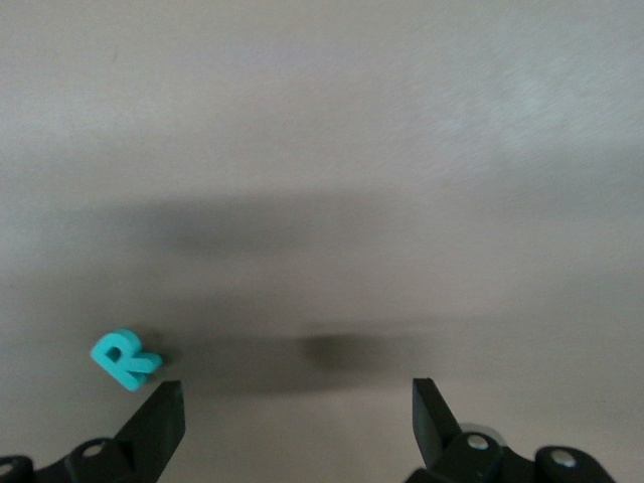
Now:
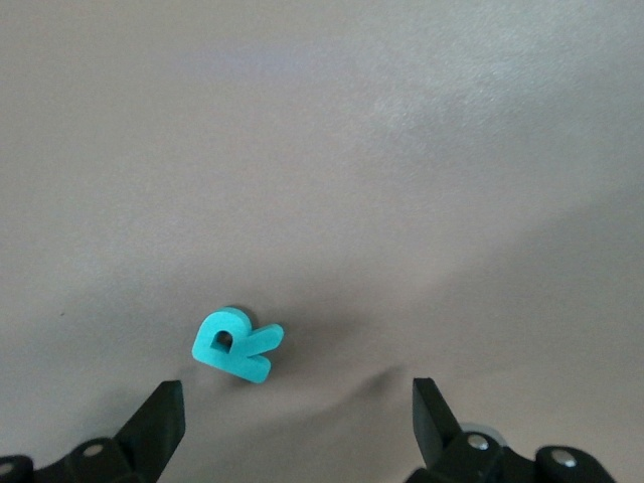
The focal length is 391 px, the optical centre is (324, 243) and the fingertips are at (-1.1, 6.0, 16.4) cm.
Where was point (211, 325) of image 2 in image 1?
[107, 341]
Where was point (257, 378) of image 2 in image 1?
[130, 387]
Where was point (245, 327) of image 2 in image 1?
[132, 349]
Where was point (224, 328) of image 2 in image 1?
[116, 345]
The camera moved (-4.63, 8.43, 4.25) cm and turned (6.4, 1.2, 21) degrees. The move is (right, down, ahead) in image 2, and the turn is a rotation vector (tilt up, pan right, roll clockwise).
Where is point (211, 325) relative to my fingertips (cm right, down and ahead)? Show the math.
In image 1: (107, 341)
Lens distortion: small
Without the rotation = (107, 341) rotated by (-6.4, -1.2, -21) degrees = (147, 468)
Shift in y = 468 − 325 = 143 px
Pixels from centre = 468 − 243 = 225 px
Depth = (focal length × move down − pixels from centre × move ahead) / shift = (391 × 8.43 − 225 × 4.25) / 143 = (3296.13 − 956.25) / 143 = 2339.88 / 143 = 16.4 cm
Right of the camera = (x − centre x) × depth / focal length = (211 − 324) × 16.4 / 391 = -4.7 cm
Down from the camera = (y − centre y) × depth / focal length = (325 − 243) × 16.4 / 391 = 3.4 cm
From the fingertips = (right, down, depth) − fingertips = (-4.7, 3.4, 16.4) − (-1.1, 6.0, 16.4) = (-3.6, -2.6, 0.0) cm
Would closing now pinch that exact spot? no
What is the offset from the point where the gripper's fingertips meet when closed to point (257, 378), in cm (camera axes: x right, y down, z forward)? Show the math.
In image 1: (130, 387)
Lens distortion: small
Without the rotation = (130, 387) rotated by (-6.4, -1.2, -21) degrees = (185, 507)
Shift in y = 507 − 378 = 129 px
Pixels from centre = 507 − 243 = 264 px
Depth = (focal length × move down − pixels from centre × move ahead) / shift = (391 × 8.43 − 264 × 4.25) / 129 = (3296.13 − 1122) / 129 = 2174.13 / 129 = 16.9 cm
Right of the camera = (x − centre x) × depth / focal length = (257 − 324) × 16.9 / 391 = -2.9 cm
Down from the camera = (y − centre y) × depth / focal length = (378 − 243) × 16.9 / 391 = 5.8 cm
From the fingertips = (right, down, depth) − fingertips = (-2.9, 5.8, 16.9) − (-1.1, 6.0, 16.4) = (-1.8, -0.2, 0.5) cm
Would closing now pinch that exact spot? maybe
